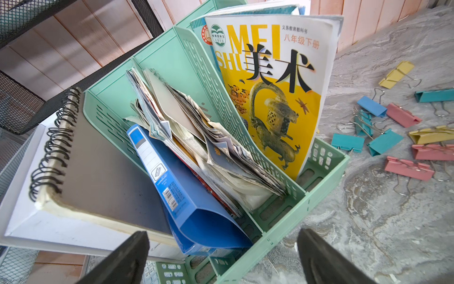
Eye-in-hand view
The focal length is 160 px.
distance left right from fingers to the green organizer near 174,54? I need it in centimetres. Left 8cm
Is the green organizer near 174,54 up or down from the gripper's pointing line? Up
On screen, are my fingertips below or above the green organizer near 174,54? Below
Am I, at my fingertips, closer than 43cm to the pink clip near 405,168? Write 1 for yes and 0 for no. 1
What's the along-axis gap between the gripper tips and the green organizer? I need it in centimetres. 24cm
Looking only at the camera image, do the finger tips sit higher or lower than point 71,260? Higher
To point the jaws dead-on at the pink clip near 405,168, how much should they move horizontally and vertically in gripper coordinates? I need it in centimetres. Right 30cm / down 6cm
